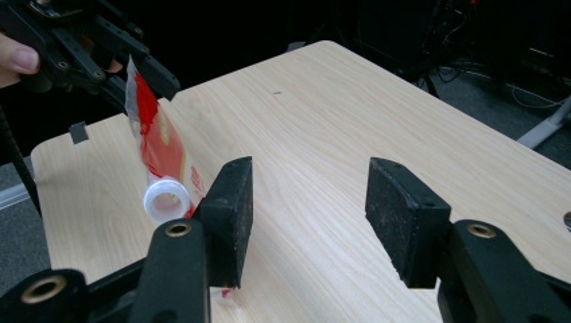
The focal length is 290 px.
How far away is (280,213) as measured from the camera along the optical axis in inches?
14.01

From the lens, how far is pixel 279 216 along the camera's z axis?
35.3 cm

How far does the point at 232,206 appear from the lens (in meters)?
0.070

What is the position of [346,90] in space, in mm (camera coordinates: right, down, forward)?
(111, -127, 526)

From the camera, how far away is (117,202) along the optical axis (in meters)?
0.366

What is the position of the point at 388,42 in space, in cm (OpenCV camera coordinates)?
(54.3, -62.6, 153.1)

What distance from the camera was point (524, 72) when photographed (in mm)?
1596

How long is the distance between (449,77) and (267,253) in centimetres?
174.8

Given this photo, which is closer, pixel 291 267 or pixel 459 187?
pixel 291 267

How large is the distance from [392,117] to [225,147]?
271 mm

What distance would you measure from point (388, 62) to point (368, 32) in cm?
19.4

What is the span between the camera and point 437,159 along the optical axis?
41.4 cm

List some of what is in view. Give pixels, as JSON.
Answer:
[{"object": "pouch", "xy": [158, 143]}]

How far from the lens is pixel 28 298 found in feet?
0.169

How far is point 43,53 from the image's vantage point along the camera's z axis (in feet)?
0.724

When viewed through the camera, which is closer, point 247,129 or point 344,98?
point 247,129

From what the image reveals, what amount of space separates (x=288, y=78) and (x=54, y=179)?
400 mm

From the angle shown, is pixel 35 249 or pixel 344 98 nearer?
pixel 344 98
